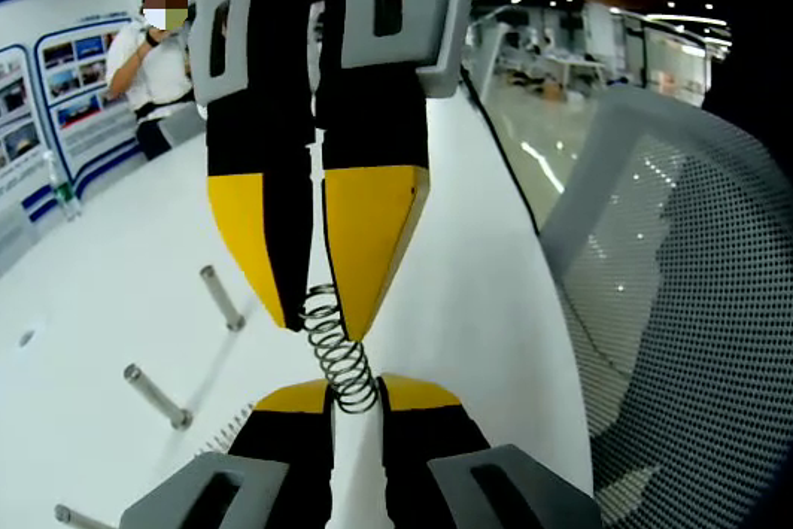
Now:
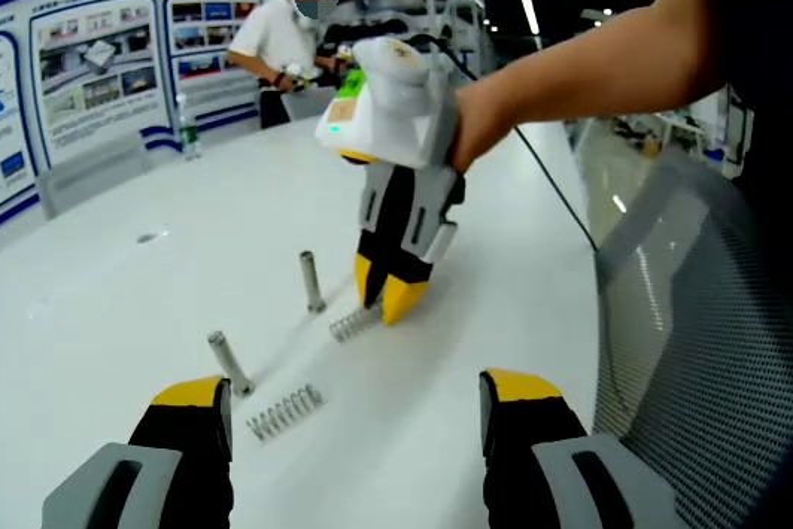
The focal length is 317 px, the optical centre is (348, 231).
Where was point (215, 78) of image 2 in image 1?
[95, 119]
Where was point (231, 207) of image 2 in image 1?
[98, 279]
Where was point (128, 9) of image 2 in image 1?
[1, 66]
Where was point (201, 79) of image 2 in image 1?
[82, 124]
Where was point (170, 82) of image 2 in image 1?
[52, 135]
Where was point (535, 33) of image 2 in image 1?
hidden
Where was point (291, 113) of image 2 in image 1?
[170, 140]
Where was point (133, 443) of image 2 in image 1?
on the gripper
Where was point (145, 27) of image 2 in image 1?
[19, 81]
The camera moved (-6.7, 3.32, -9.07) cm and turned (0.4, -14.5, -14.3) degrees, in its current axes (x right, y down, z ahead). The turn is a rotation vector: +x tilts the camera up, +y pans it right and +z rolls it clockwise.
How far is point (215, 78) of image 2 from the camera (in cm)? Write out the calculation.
Same point in image 1: (95, 119)
Lens distortion: too large to triangulate
Estimated depth ≈ 207.6 cm
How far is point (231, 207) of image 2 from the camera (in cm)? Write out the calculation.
Same point in image 1: (98, 279)
Lens distortion: too large to triangulate
Estimated depth ≈ 51.5 cm
